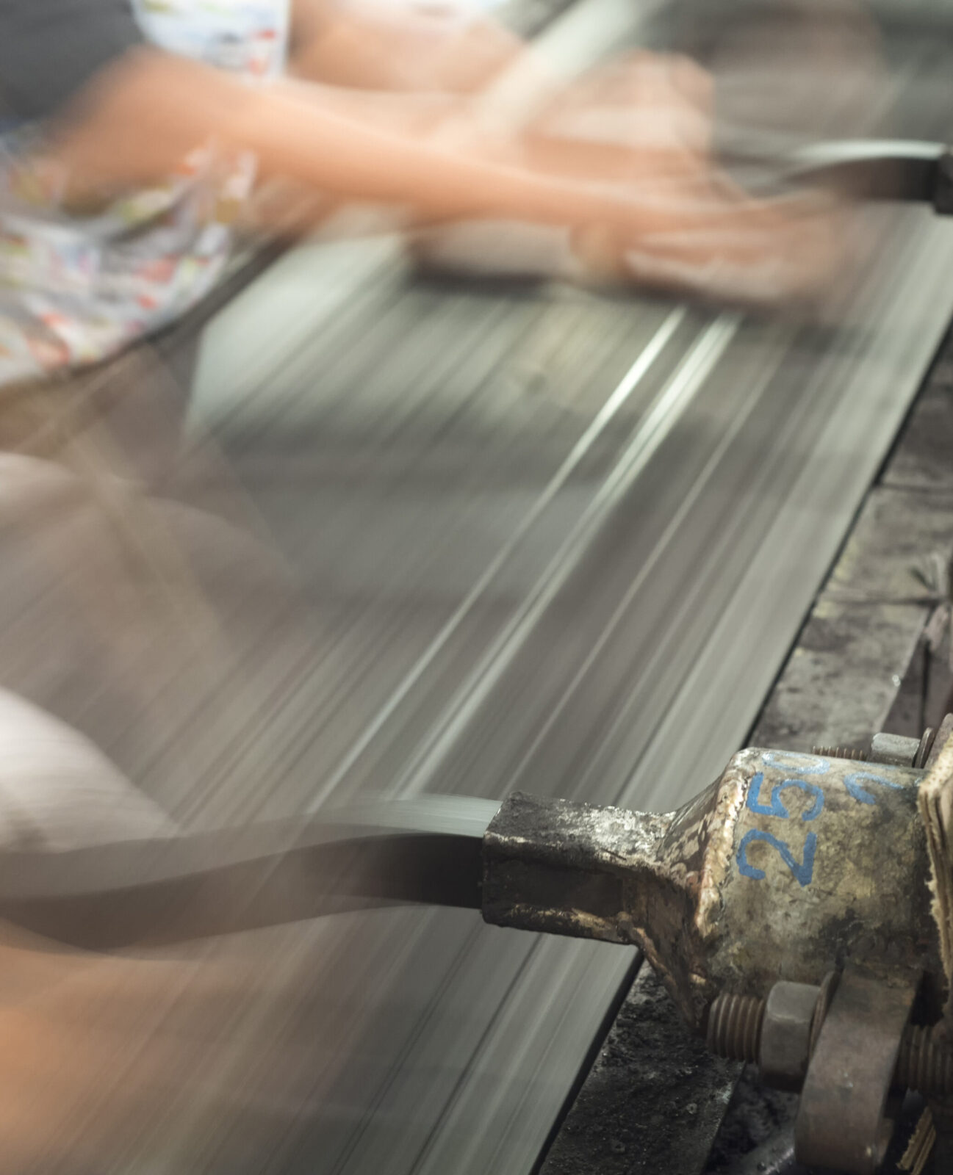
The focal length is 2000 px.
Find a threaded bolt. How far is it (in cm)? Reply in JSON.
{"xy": [735, 1027], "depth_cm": 59.1}
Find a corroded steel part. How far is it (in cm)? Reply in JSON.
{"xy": [729, 875], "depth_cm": 59.7}
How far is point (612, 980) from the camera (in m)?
0.82
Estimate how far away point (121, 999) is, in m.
0.78
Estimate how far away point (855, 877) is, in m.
0.59
